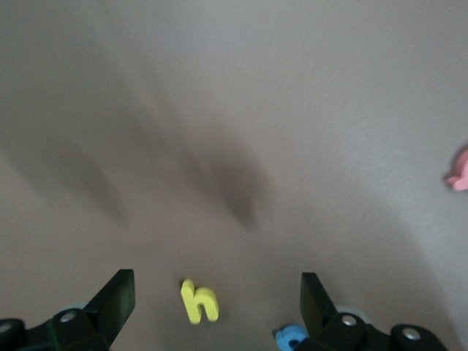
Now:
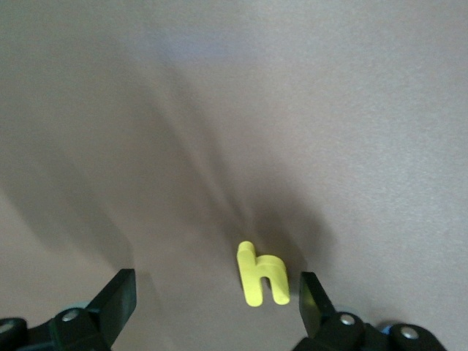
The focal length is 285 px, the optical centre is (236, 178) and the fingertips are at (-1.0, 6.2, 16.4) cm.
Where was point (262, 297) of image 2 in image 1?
[200, 317]
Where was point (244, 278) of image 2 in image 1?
[187, 305]
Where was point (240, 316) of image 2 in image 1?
[186, 331]
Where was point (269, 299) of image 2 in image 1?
[205, 319]
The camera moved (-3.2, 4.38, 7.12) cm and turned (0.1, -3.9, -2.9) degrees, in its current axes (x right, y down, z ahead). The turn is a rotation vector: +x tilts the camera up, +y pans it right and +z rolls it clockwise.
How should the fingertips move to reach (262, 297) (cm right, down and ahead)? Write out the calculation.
Same point in image 1: (200, 317)
Lens distortion: small
With the camera's turn undone = (200, 317) rotated by (-0.1, 3.9, 2.9) degrees = (213, 315)
Shift in x = 213 - 262 = -49 px
Pixels from centre = 213 - 236 = -23 px
Depth = (focal length × move right - pixels from centre × move ahead) / shift = (285 × (-3.2) - (-23) × 7.12) / (-49) = (-912 - (-163.76)) / (-49) = -748.24 / (-49) = 15.3 cm
Right of the camera = (x - centre x) × depth / focal length = (262 - 236) × 15.3 / 285 = 1.4 cm
Down from the camera = (y - centre y) × depth / focal length = (297 - 178) × 15.3 / 285 = 6.4 cm
Offset = (right, down, depth) - fingertips = (1.4, 6.4, 15.3) - (-1.0, 6.2, 16.4) = (2.4, 0.2, -1.1) cm
Between the fingers? maybe
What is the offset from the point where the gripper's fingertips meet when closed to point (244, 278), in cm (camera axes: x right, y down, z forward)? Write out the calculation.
Same point in image 1: (187, 305)
Lens distortion: small
With the camera's turn undone = (187, 305) rotated by (-0.1, 3.9, 2.9) degrees = (200, 302)
Shift in x = 200 - 244 = -44 px
Pixels from centre = 200 - 236 = -36 px
Depth = (focal length × move right - pixels from centre × move ahead) / shift = (285 × (-3.2) - (-36) × 7.12) / (-44) = (-912 - (-256.32)) / (-44) = -655.68 / (-44) = 14.9 cm
Right of the camera = (x - centre x) × depth / focal length = (244 - 236) × 14.9 / 285 = 0.4 cm
Down from the camera = (y - centre y) × depth / focal length = (278 - 178) × 14.9 / 285 = 5.2 cm
Offset = (right, down, depth) - fingertips = (0.4, 5.2, 14.9) - (-1.0, 6.2, 16.4) = (1.4, -1.0, -1.5) cm
Between the fingers? maybe
